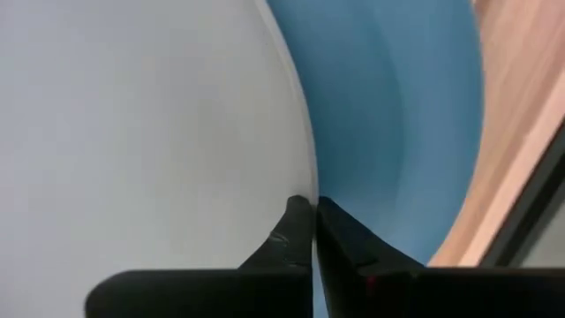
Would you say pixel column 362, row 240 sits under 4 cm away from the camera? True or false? False.
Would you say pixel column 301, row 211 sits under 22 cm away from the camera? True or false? True.
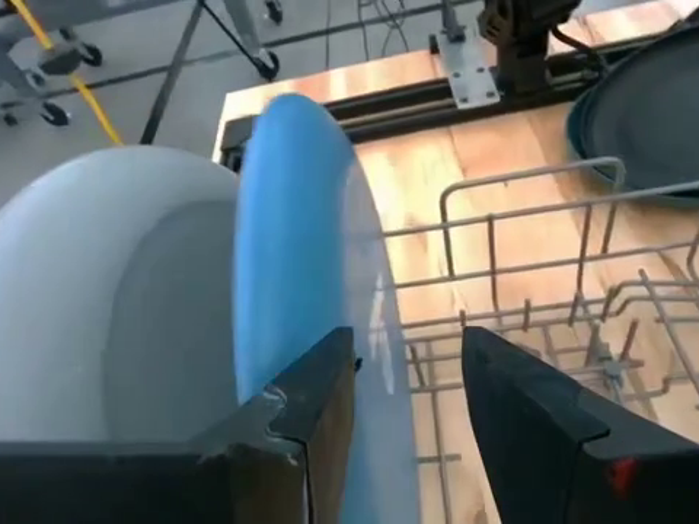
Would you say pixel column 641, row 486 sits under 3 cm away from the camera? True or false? False.
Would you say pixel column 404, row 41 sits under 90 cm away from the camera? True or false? False.
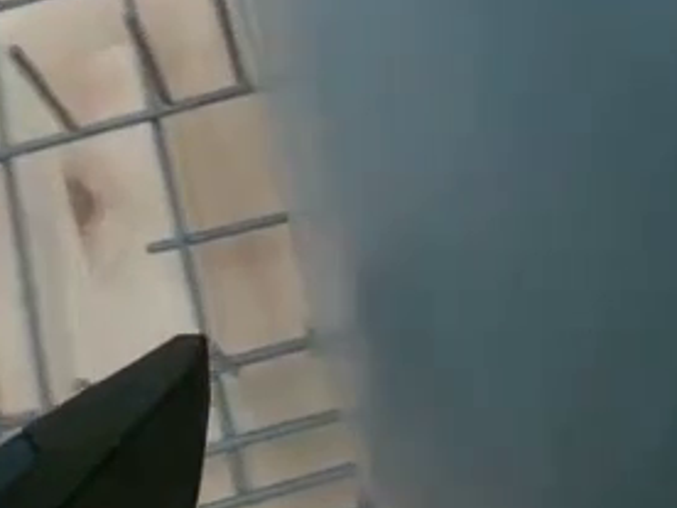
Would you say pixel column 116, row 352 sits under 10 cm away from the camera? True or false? False.
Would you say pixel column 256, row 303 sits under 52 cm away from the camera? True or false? True.
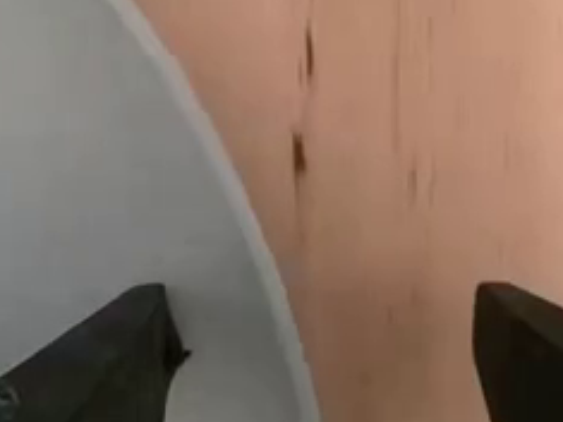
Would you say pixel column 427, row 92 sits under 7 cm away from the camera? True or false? False.
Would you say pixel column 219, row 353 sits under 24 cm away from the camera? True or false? True.
